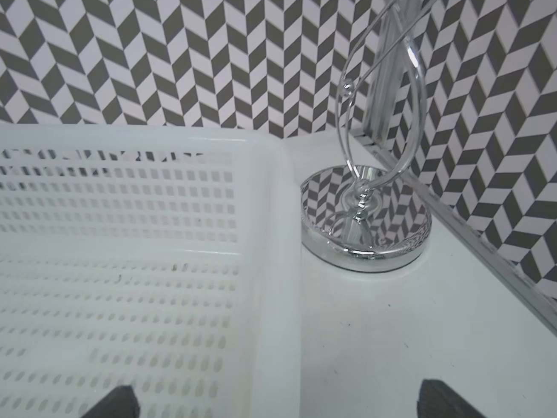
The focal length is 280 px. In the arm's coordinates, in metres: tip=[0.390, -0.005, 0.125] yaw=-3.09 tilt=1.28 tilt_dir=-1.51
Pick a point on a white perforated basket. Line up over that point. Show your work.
White perforated basket: pixel (52, 277)
Where the gripper would land: (265, 409)
Gap right in the picture ≈ -0.197 m
Gap up in the picture ≈ 0.132 m
Picture right, in the arm's axes = (cos(yaw), sin(yaw)) = (cos(-3.09), sin(-3.09)) = (-0.999, -0.052)
Picture up, in the arm's axes = (-sin(yaw), cos(yaw)) = (0.052, -0.999)
Move = gap right · picture right + gap up · picture up = -0.197 · (-0.999, -0.052) + 0.132 · (0.052, -0.999) = (0.204, -0.122) m
Goal = tip + move = (0.390, -0.005) + (0.204, -0.122) = (0.594, -0.127) m
Length of the move = √(0.204² + (-0.122)²) = 0.238 m
Lined up to begin with (within 0.02 m)? 0.238 ≥ 0.02, so no
